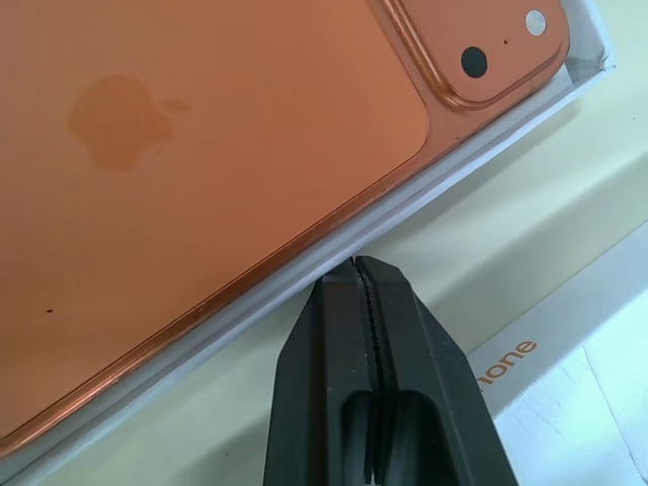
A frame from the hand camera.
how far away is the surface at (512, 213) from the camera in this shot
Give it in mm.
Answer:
118 millimetres
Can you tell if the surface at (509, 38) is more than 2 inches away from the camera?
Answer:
yes
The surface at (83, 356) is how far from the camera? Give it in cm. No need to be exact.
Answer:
8 centimetres
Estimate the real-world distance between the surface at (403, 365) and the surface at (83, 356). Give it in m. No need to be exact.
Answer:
0.06 metres
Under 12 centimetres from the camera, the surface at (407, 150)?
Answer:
yes
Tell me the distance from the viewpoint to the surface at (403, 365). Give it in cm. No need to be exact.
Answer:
6 centimetres
